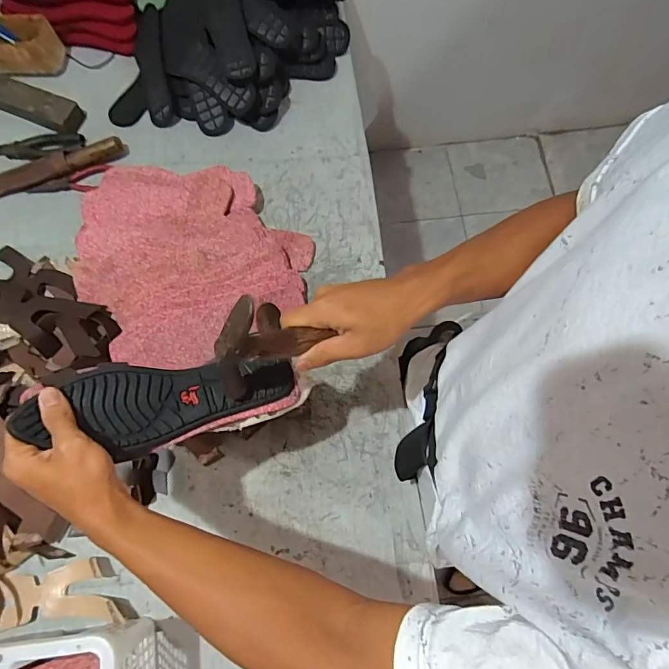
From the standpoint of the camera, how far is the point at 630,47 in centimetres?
130.2

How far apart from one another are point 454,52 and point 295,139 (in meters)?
0.87

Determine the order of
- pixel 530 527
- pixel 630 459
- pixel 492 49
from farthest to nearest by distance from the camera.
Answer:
pixel 492 49 → pixel 530 527 → pixel 630 459

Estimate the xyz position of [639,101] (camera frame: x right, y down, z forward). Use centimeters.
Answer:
(99.8, -75.8, 146.4)

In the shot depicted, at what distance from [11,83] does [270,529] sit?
0.84 meters

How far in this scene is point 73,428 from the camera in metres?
0.35

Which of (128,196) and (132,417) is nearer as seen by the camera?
(132,417)

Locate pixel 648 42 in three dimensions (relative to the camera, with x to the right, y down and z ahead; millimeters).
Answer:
(891, -825, 1277)

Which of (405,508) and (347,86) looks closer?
(405,508)

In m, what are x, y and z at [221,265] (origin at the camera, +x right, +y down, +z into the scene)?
(-0.167, -0.101, 0.643)

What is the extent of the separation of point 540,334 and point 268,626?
10.74 inches

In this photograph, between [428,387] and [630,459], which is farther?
[428,387]

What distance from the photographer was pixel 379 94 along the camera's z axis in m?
1.38

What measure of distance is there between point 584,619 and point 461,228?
4.625 ft

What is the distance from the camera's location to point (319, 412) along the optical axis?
24.22 inches

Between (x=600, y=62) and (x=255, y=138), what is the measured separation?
3.929 feet

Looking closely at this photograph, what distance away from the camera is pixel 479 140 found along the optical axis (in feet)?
5.21

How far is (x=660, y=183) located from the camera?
25.2cm

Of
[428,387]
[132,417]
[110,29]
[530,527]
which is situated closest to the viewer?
[530,527]

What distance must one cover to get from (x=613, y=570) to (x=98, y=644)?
1.450 feet

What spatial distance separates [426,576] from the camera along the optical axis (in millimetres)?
541

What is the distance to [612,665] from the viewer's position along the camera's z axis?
0.610ft

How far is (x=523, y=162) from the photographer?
1553 millimetres
